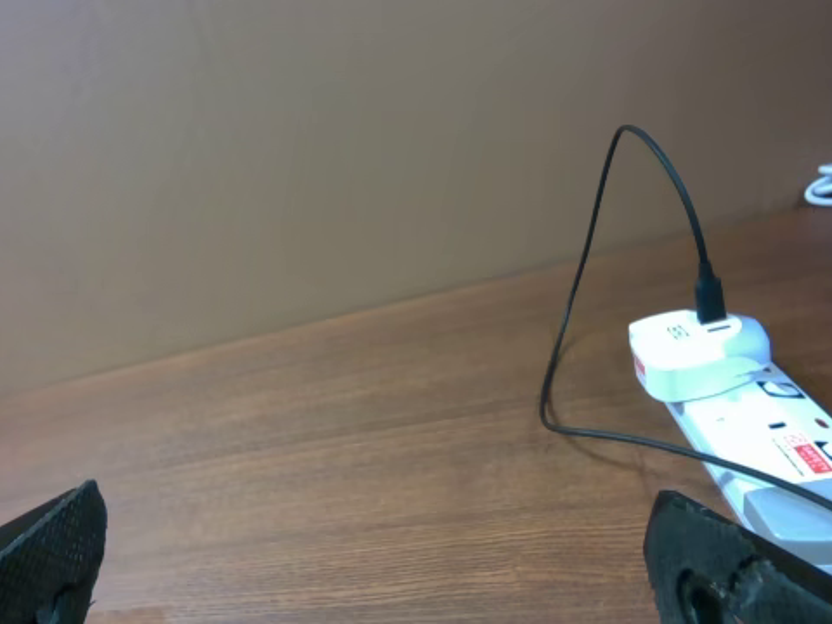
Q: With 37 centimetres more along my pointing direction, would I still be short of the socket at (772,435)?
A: Nope.
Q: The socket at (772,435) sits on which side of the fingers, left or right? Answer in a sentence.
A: The socket at (772,435) lies to the gripper's right.
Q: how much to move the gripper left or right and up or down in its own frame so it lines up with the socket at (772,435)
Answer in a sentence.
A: Shift 20.0 centimetres right and 10.4 centimetres down.
